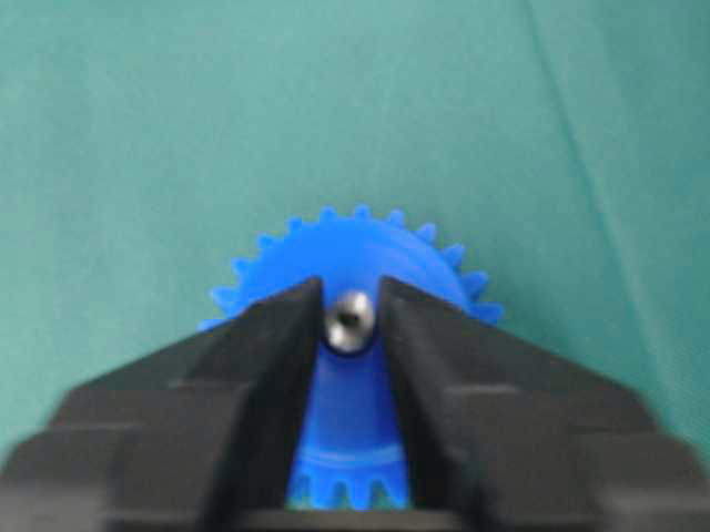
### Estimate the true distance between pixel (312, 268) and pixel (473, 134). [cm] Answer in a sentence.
As the crow flies, pixel (312, 268) to pixel (473, 134) is 8.9 cm.

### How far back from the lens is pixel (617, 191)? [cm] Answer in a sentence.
The distance between the lens and pixel (617, 191) is 22.7 cm.

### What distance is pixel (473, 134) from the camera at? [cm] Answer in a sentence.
The range from the camera to pixel (473, 134) is 23.6 cm.

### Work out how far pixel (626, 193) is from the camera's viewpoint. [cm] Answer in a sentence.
Seen from the camera, pixel (626, 193) lies at a depth of 22.6 cm.

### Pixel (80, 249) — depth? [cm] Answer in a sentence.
The picture puts pixel (80, 249) at a depth of 22.9 cm.

